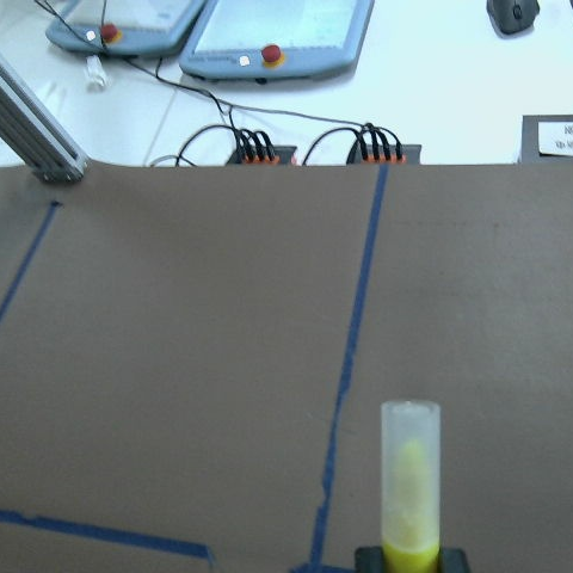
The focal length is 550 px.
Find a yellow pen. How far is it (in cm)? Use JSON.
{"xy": [410, 420], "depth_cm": 13.8}
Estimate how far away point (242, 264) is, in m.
0.57
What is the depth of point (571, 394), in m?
0.45
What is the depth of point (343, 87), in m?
0.83
